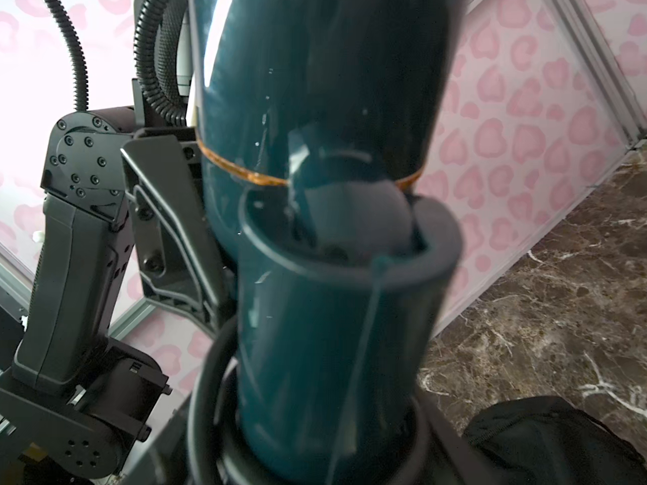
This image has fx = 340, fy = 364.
Input: Estimate the straight-line distance from the gripper tips to the dark teal hair dryer at 325,47.
Output: 85 millimetres.
